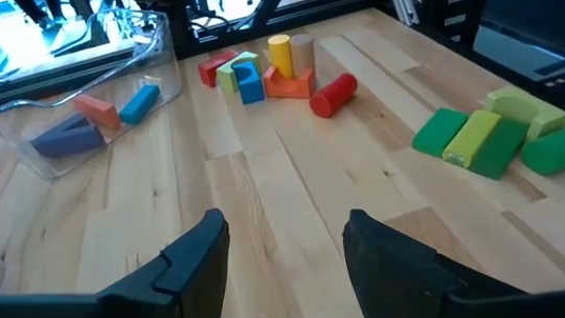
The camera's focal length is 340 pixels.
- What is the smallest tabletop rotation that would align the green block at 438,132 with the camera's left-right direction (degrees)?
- 48°
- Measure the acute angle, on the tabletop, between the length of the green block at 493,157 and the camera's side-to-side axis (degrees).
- 49°
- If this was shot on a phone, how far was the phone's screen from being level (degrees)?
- 49°
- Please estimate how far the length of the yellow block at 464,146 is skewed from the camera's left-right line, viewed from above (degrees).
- 48°
